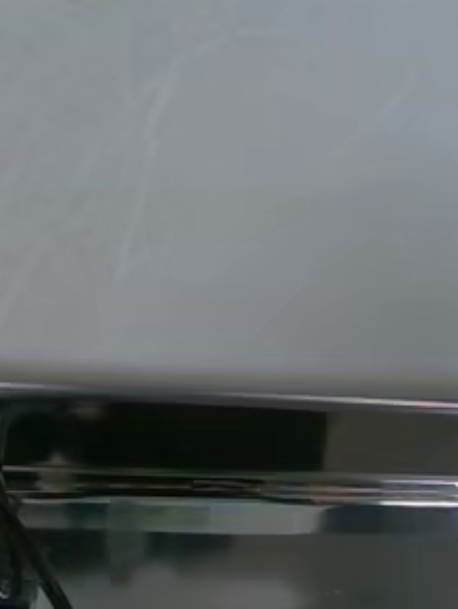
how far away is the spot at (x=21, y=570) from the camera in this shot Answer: 0.138 m
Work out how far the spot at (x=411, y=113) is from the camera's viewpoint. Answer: 0.136 m
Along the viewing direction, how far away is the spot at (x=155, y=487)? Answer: 0.140 m
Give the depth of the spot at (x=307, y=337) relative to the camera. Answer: 0.140 m
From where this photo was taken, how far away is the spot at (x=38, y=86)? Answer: 0.125 m
